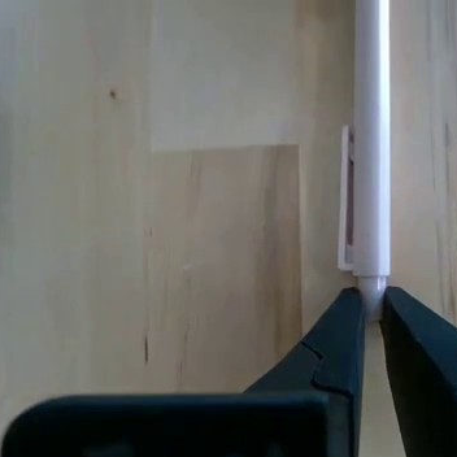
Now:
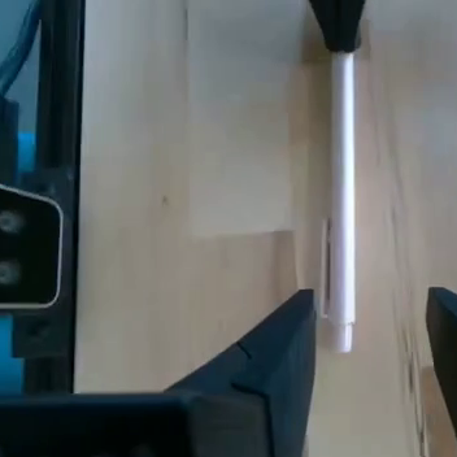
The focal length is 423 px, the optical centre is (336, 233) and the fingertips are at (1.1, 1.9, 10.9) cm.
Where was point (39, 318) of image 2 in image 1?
out of view
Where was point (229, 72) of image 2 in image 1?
out of view
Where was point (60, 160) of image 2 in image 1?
out of view
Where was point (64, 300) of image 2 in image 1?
out of view
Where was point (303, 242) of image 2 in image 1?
[310, 159]
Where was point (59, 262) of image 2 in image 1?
out of view
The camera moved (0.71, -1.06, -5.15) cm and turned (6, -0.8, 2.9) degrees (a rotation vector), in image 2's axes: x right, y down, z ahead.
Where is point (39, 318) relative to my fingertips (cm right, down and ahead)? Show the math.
Same point in image 1: out of view, so can't triangulate
Depth by eye: about 17.0 cm
Right of the camera: about -12.1 cm
Down from the camera: about 3.5 cm
Offset = (right, down, depth) - fingertips = (-12.1, 3.5, 17.0) - (1.1, 1.9, 10.9) = (-13.2, 1.6, 6.1) cm
Would the fingertips close on that exact spot? no
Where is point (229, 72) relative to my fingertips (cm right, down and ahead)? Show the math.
Same point in image 1: out of view, so can't triangulate
Depth by eye: about 18.6 cm
Right of the camera = (x - centre x) * depth / focal length = (229 - 336) * 18.6 / 423 = -4.7 cm
Down from the camera = (y - centre y) * depth / focal length = (72 - 233) * 18.6 / 423 = -7.1 cm
Offset = (right, down, depth) - fingertips = (-4.7, -7.1, 18.6) - (1.1, 1.9, 10.9) = (-5.8, -9.0, 7.7) cm
Would the fingertips close on that exact spot? no
